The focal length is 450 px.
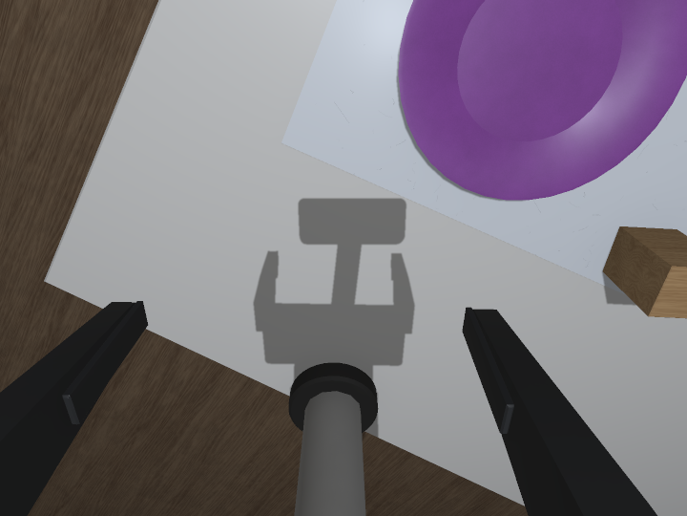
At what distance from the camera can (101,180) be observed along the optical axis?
1.164 ft

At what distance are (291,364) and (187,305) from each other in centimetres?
11.6

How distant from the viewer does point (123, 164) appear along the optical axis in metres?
0.35

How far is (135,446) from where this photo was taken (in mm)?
1588

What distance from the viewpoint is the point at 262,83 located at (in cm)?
32.1

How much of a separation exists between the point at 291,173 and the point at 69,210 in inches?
41.25

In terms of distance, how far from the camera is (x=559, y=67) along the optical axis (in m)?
0.31

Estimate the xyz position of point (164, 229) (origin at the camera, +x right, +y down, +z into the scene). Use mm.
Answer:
(-150, -24, 376)

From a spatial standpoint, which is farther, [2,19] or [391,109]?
[2,19]

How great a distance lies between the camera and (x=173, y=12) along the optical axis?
300 millimetres

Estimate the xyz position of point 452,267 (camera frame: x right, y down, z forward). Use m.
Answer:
(0.096, 0.008, 0.394)

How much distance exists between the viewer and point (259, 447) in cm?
159.3

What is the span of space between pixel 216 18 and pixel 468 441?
1.552 ft

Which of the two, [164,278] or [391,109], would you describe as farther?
[164,278]

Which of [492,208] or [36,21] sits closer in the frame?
[492,208]

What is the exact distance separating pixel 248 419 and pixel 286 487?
0.38m

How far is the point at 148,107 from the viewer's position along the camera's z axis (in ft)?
1.08

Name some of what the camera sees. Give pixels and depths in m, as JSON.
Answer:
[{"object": "plate", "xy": [537, 87], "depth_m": 0.318}, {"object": "block", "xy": [651, 269], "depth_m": 0.334}]
